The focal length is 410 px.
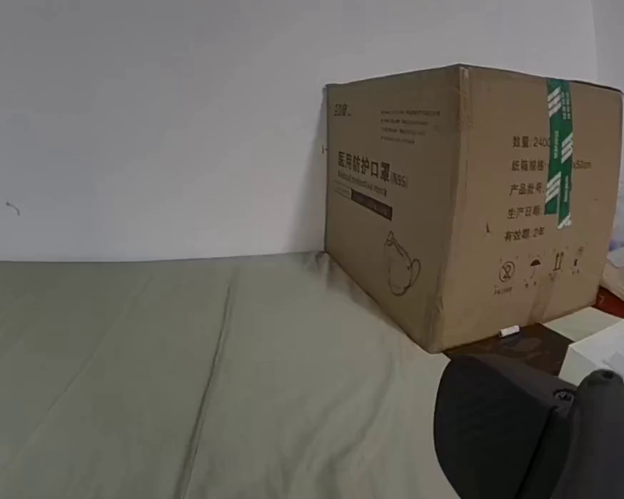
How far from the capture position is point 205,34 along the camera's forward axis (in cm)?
95.3

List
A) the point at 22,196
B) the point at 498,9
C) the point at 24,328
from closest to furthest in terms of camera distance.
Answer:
the point at 24,328
the point at 22,196
the point at 498,9

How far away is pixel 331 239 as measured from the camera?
1.21 meters

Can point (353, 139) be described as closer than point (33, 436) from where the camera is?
No

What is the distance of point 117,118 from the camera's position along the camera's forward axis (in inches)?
37.29

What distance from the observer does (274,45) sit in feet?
3.36

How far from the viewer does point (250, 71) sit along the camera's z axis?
1.03 m

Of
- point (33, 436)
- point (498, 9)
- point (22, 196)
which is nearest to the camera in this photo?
point (33, 436)

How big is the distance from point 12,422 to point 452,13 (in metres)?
1.53

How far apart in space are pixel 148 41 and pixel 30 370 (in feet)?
2.80

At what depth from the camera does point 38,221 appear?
0.96 meters

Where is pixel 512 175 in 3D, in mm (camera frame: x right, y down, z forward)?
(359, -112, 670)

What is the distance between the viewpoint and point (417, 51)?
1163 mm

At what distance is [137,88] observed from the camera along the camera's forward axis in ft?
3.08

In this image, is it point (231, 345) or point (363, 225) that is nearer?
point (231, 345)

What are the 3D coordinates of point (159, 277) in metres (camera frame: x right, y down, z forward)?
(-0.380, 0.079, 0.978)

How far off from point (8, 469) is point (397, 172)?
0.82 meters

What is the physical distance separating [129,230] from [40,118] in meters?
0.41

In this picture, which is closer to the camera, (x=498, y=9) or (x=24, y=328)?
(x=24, y=328)

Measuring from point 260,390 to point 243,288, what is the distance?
387 millimetres

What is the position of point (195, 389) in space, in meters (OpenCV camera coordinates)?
(-0.167, 0.219, 0.587)

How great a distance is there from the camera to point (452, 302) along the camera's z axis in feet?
2.34

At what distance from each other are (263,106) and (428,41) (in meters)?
0.59
